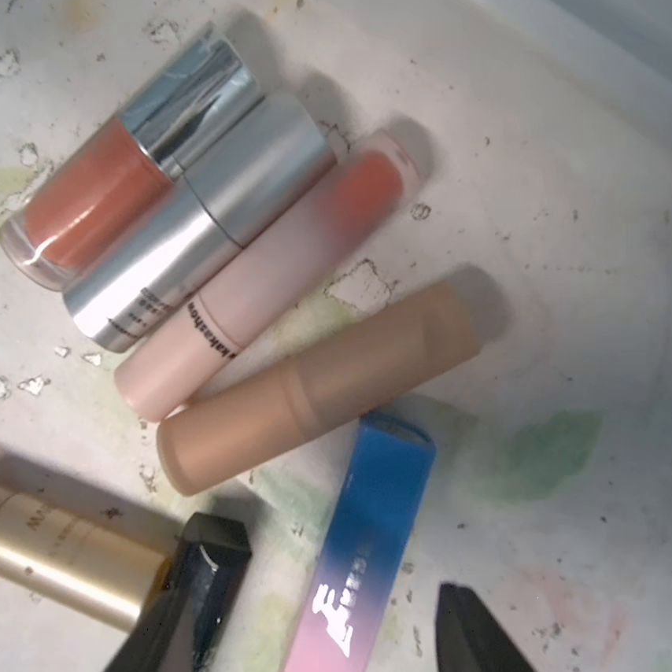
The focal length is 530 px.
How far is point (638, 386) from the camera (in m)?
0.14
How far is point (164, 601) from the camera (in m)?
0.09
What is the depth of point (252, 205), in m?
0.13
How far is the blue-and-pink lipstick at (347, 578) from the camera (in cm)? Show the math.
Physical size ~ 1.9 cm
Opposite edges: (314, 568), (391, 592)
Size in pixels = sqrt((391 - 314)**2 + (592 - 568)**2) = 81 px
Distance from the camera = focal length * physical size / size in pixels = 530 * 1.9 / 81 = 12.4 cm
